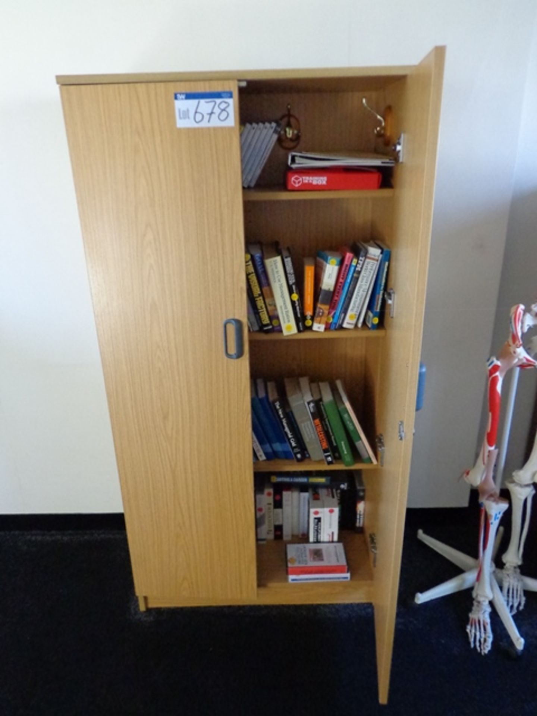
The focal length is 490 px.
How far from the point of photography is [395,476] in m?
1.34

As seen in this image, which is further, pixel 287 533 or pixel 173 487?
pixel 287 533

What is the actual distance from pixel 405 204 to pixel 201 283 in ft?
1.89

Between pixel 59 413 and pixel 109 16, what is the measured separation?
1426 mm

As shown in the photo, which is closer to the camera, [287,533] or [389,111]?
[389,111]

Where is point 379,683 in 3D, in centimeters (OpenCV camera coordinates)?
(34, 101, 153)

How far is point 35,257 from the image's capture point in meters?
1.81

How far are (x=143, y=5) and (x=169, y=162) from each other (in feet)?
2.07

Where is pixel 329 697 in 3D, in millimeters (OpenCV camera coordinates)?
(193, 1070, 1556)

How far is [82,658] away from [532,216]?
7.41 feet

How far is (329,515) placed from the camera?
74.9 inches

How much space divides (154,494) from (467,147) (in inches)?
61.5

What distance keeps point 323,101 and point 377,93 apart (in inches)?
6.7

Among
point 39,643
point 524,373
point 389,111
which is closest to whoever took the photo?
point 389,111

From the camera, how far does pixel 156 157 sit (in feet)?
4.19

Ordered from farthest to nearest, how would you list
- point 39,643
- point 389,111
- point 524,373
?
point 524,373, point 39,643, point 389,111

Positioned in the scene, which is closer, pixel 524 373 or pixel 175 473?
pixel 175 473

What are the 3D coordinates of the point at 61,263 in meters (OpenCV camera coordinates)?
(-0.76, -0.35, 1.81)

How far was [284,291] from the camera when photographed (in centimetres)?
150

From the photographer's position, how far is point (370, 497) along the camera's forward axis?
1886mm

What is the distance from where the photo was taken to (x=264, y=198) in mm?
1411

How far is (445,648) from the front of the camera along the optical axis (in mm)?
1702

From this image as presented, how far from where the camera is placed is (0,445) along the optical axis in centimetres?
210
